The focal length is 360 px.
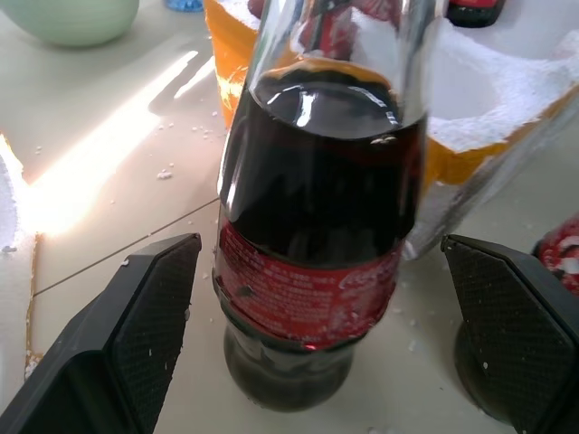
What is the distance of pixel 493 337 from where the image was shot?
0.08 meters

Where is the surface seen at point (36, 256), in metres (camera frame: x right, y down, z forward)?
(-0.142, 0.021, 0.198)

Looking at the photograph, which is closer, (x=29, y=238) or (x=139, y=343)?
(x=139, y=343)

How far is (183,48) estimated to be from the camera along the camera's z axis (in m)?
0.38

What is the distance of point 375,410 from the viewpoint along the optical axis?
0.512 ft

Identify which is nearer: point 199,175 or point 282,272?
point 282,272

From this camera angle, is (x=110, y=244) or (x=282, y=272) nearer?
(x=282, y=272)

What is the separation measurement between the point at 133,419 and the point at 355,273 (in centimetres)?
5.5

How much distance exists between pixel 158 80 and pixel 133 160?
4.57 inches

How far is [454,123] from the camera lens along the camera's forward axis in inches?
5.46

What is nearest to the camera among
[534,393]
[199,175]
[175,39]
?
[534,393]

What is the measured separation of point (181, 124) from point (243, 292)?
229 mm

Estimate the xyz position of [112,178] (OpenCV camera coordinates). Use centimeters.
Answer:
(-12.2, -2.8, 24.5)

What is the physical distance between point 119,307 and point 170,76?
32.5cm

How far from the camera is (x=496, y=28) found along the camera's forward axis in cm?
20.3

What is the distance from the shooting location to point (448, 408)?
15.8 cm

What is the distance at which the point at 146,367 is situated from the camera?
6.8 cm

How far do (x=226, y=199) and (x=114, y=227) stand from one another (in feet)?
0.51

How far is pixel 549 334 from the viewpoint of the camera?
6.2cm

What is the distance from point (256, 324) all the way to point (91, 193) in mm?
186

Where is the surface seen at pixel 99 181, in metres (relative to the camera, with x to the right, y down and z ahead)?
(-0.129, -0.025, 0.242)

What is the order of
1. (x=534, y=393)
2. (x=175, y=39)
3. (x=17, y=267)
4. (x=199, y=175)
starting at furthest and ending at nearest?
1. (x=175, y=39)
2. (x=199, y=175)
3. (x=17, y=267)
4. (x=534, y=393)

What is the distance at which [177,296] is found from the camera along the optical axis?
84 millimetres
